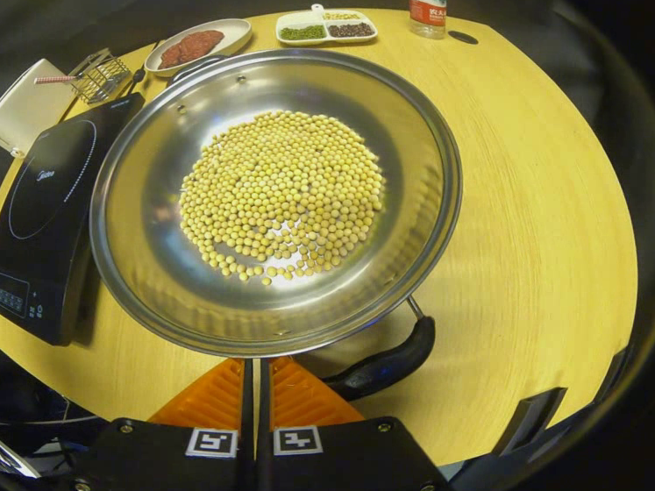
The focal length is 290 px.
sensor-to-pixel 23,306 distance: 15 cm.
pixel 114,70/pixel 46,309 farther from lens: Pixel 114,70.
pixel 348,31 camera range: 32 cm.
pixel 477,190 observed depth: 24 cm.
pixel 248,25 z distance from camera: 33 cm.
